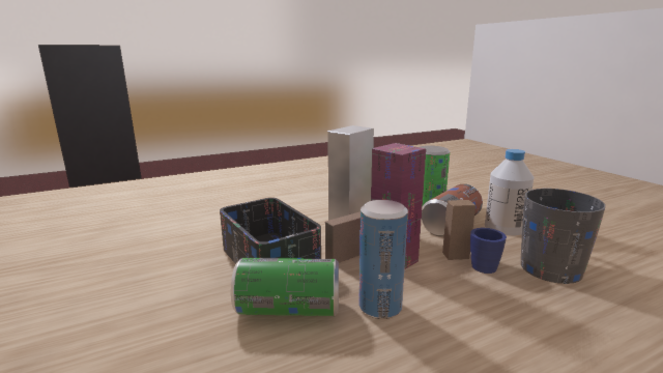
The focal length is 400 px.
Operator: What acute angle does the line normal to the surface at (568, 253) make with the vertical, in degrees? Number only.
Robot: 85
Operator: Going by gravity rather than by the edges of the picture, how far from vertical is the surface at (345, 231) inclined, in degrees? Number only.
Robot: 0
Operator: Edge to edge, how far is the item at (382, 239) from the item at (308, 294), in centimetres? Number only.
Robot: 2.5
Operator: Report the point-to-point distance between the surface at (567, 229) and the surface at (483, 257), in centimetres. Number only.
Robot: 11.1
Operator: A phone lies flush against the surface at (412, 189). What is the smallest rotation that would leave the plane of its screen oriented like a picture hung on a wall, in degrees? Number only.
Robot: 0
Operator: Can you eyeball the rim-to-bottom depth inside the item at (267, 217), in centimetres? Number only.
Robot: 6.3
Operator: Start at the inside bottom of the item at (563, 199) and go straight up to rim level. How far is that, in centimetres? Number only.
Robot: 10.5
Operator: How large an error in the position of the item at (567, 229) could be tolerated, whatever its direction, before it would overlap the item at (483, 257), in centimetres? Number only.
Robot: 2.7
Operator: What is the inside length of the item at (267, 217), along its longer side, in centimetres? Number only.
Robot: 14.9
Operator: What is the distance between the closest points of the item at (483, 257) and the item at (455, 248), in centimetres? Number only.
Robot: 0.5
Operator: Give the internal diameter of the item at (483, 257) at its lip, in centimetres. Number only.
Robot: 3.8
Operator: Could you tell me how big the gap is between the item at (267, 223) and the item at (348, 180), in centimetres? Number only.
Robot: 7.9
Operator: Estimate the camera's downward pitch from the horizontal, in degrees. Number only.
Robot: 18
